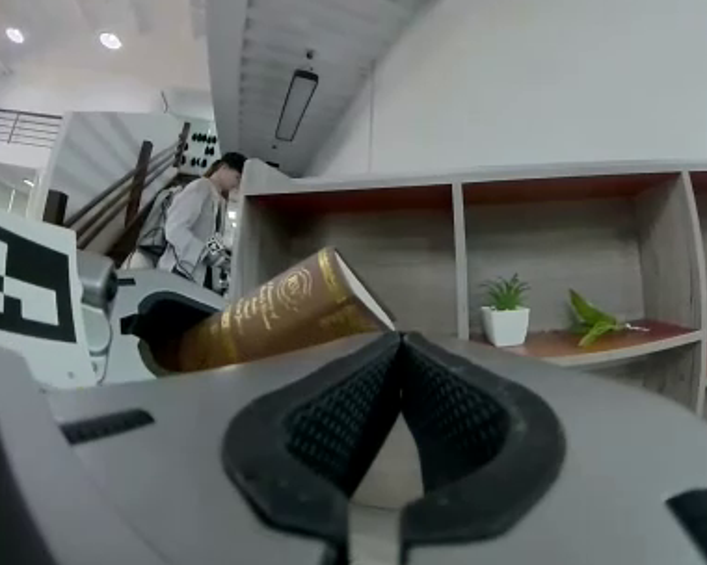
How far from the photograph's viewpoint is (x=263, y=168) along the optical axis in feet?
1.403

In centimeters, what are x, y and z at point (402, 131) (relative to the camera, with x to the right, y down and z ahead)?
(27.0, -87.6, 145.1)

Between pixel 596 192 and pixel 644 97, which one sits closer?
pixel 596 192

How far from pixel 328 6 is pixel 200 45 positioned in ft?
7.622

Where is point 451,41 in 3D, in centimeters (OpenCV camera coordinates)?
(44.7, -116.2, 97.7)

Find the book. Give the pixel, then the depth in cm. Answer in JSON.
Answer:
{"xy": [278, 307], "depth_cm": 17.7}

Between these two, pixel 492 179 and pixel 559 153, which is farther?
pixel 559 153

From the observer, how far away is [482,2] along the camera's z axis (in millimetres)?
740

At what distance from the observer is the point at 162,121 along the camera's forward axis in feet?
13.580

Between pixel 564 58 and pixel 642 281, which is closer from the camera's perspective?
pixel 642 281

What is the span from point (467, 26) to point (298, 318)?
4.746ft

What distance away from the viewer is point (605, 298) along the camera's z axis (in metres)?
0.335

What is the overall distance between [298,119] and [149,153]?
10.523 feet

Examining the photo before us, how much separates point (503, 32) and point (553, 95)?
422mm

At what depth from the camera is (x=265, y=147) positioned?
11.994 ft

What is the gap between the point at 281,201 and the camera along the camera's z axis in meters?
0.422

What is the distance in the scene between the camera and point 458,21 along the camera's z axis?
0.905m

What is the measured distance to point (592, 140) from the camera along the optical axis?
1.601 feet
